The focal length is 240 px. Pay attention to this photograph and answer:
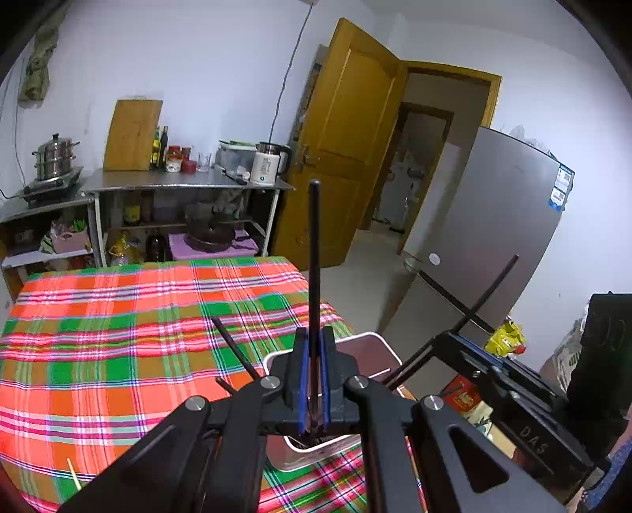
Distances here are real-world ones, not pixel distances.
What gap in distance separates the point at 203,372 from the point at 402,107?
3.63m

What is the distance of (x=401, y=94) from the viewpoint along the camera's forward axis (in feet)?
4.90

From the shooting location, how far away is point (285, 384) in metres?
0.08

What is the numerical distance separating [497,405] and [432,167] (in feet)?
9.92

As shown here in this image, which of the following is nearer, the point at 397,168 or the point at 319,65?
the point at 319,65

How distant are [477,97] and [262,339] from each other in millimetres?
3177

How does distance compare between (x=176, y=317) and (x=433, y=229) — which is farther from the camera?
(x=433, y=229)

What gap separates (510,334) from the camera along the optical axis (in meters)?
0.91

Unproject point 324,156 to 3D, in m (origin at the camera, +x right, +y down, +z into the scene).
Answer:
(0.078, -0.756, 1.476)

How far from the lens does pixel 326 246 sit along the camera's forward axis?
6.591ft

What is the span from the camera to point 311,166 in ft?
4.82

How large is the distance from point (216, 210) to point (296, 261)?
28.58 inches

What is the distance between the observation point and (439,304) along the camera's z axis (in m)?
1.02

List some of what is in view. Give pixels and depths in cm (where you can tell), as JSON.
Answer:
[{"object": "pale pink plastic utensil holder", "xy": [377, 341], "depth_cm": 28.1}, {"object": "thin black chopstick", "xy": [314, 256]}]

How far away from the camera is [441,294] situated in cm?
100.6

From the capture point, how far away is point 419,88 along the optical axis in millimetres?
2280

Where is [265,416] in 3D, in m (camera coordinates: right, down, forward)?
(-0.015, 0.047, 0.067)

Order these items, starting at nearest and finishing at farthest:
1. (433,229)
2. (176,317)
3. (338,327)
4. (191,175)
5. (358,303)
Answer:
(176,317), (338,327), (191,175), (358,303), (433,229)
